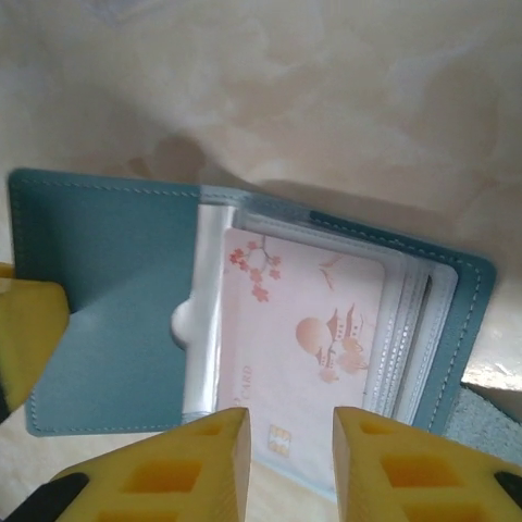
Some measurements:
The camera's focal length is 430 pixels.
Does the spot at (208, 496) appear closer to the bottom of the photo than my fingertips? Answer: Yes.
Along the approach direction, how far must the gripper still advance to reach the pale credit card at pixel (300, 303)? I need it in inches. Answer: 2.0 inches forward.
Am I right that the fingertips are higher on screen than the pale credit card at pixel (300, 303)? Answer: No.
